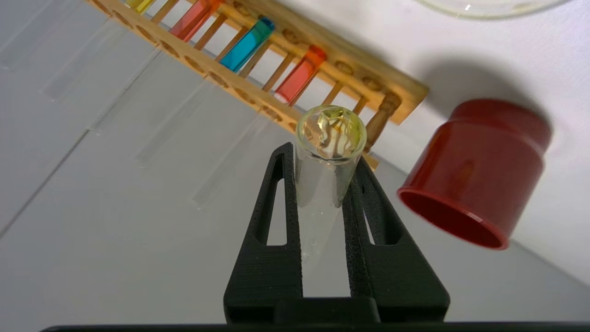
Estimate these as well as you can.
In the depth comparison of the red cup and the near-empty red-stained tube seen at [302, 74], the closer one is the red cup.
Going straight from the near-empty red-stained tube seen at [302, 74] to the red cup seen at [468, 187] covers 16 cm.
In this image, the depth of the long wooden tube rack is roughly 26 cm.
